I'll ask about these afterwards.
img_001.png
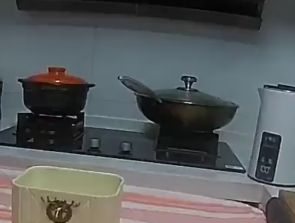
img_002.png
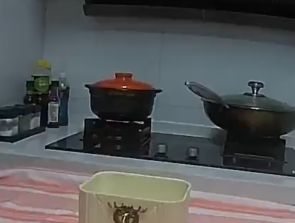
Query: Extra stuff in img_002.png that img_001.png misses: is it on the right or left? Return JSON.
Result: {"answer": "left"}
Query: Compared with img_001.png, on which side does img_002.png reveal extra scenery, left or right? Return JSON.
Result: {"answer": "left"}
